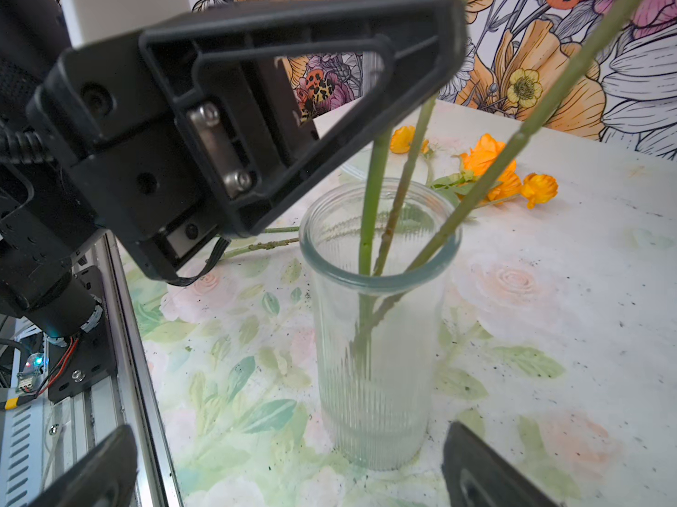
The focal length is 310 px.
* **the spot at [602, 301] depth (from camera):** 34.9 centimetres.
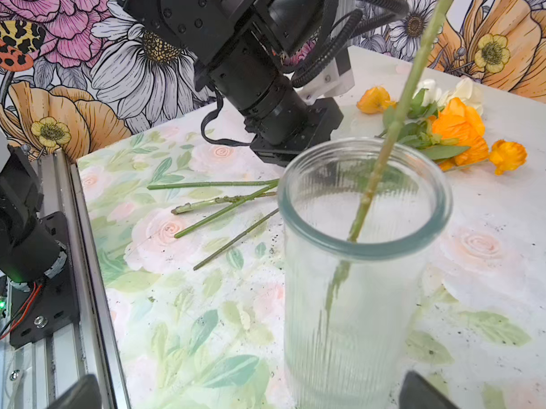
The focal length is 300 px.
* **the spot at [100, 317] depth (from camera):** 32.0 centimetres.
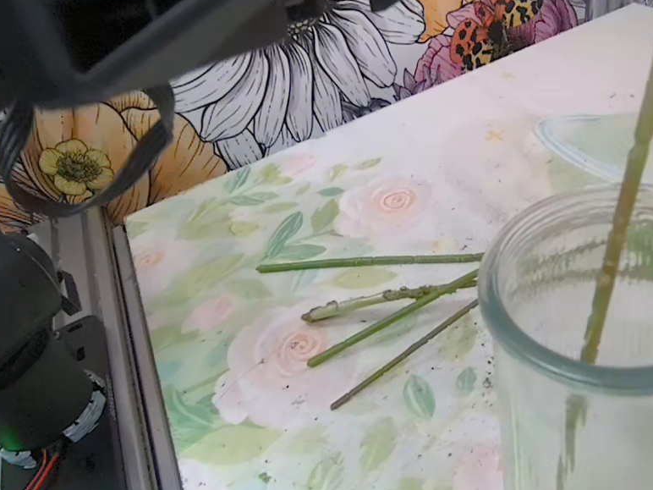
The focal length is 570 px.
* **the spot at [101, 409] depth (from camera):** 43.4 centimetres.
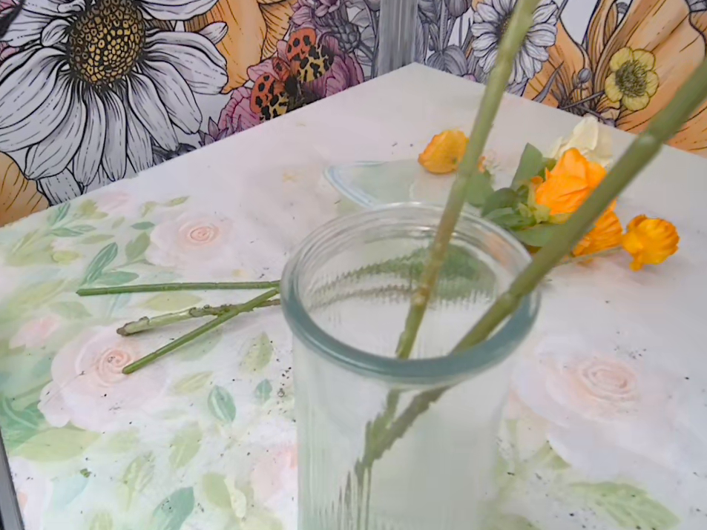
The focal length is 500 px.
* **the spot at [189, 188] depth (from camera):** 59.9 centimetres.
